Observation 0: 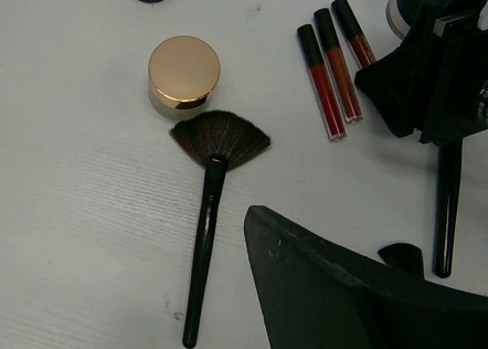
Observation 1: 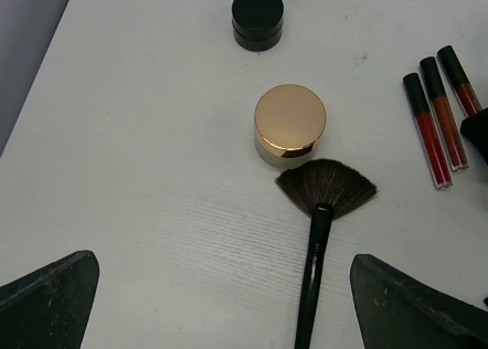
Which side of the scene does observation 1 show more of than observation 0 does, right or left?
left
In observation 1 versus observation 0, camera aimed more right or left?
left
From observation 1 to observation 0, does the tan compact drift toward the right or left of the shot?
left
